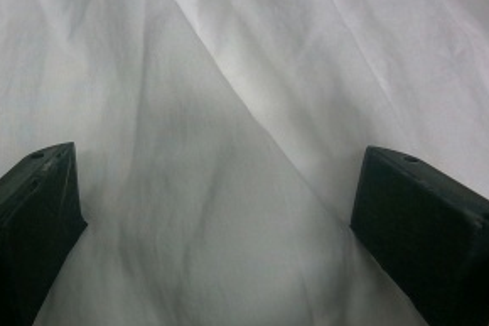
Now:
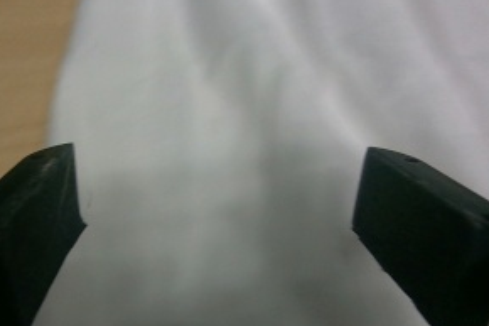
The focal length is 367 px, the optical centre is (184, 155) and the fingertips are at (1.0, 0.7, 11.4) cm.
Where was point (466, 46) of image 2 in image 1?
out of view
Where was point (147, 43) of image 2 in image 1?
out of view
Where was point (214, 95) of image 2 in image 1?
[84, 50]
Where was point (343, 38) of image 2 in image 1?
out of view
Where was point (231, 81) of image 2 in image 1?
[104, 32]
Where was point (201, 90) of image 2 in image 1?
[69, 44]
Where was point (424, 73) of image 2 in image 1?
[332, 22]
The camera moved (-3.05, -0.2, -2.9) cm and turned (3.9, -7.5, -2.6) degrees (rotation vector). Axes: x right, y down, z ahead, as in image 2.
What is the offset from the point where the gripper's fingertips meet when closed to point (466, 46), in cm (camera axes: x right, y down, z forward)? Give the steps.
Match in image 1: out of view, so can't triangulate
Depth by eye ≈ 16.6 cm
Right of the camera ≈ 12.9 cm
Down from the camera ≈ -5.0 cm
Offset = (right, down, depth) − fingertips = (12.9, -5.0, 16.6) − (1.0, 0.7, 11.4) = (11.9, -5.7, 5.2) cm
Between the fingers? no
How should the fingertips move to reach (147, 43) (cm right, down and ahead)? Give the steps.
Match in image 1: out of view, so can't triangulate
Depth by eye ≈ 18.4 cm
Right of the camera = (x − centre x) × depth ÷ focal length = (147 − 184) × 18.4 ÷ 367 = -1.9 cm
Down from the camera = (y − centre y) × depth ÷ focal length = (43 − 155) × 18.4 ÷ 367 = -5.6 cm
Offset = (right, down, depth) − fingertips = (-1.9, -5.6, 18.4) − (1.0, 0.7, 11.4) = (-2.9, -6.3, 7.0) cm
Between the fingers? no
